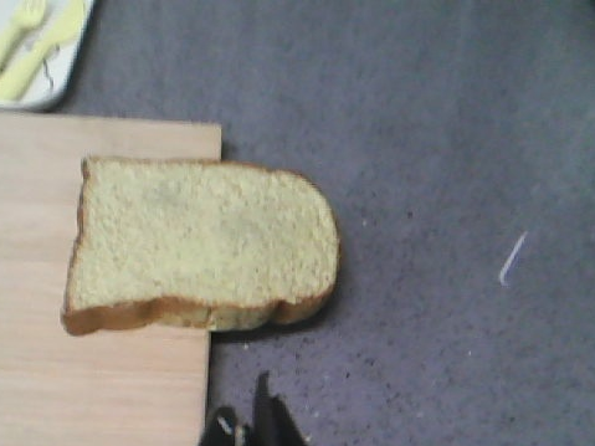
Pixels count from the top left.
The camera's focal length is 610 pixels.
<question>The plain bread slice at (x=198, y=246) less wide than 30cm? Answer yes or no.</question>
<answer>Yes</answer>
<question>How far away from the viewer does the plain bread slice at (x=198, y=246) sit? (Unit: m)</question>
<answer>Approx. 0.319m</answer>
